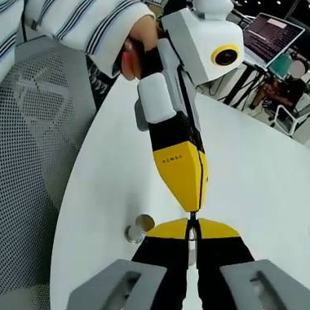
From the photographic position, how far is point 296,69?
1394 millimetres

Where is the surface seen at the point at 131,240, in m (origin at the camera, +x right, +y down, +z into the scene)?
(-0.033, 0.110, 0.202)

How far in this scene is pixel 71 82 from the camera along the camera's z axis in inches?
9.24

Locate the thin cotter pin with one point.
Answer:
[192, 247]

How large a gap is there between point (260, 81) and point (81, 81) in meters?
2.279

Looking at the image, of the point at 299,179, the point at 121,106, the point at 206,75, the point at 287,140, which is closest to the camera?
the point at 206,75

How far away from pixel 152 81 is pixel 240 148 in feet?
1.259

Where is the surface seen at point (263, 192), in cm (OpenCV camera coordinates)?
(25.0, 9.3, 34.0)

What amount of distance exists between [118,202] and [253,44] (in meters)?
0.760

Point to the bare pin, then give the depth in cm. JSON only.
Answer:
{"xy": [140, 229], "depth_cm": 16.0}

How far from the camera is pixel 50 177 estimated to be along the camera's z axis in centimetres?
22.0

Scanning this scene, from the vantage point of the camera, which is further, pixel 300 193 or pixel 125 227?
pixel 300 193

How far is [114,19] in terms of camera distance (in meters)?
0.121

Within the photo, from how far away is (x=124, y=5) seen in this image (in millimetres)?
118

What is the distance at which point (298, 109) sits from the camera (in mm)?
1782

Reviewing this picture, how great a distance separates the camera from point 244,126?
50.0 cm

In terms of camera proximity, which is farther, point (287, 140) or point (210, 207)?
point (287, 140)

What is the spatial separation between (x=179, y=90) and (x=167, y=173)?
0.194ft

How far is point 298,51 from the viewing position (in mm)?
1032
